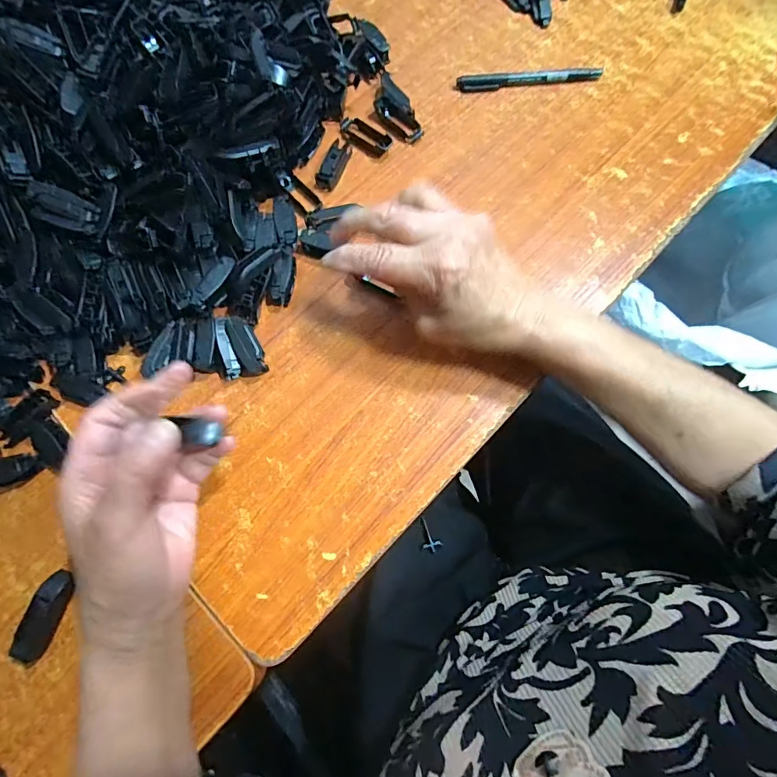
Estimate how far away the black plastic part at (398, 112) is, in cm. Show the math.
Edges: (379, 86), (420, 138)
Actual size across the view ≈ 6.3 cm
Size in the image = √((420 - 379)² + (138 - 86)²) = 66 px
Focal length ≈ 440 px
Depth = focal length × actual size / size in the image = 440 × 6.3 / 66 = 42.0 cm
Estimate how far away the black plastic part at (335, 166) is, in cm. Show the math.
Edges: (345, 142), (320, 190)
Actual size across the view ≈ 4.9 cm
Size in the image = √((345 - 320)² + (190 - 142)²) = 54 px
Depth = focal length × actual size / size in the image = 440 × 4.9 / 54 = 39.9 cm
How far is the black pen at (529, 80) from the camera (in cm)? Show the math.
Edges: (455, 85), (602, 74)
Actual size across the view ≈ 14.3 cm
Size in the image = √((602 - 455)² + (85 - 74)²) = 147 px
Depth = focal length × actual size / size in the image = 440 × 14.3 / 147 = 42.8 cm
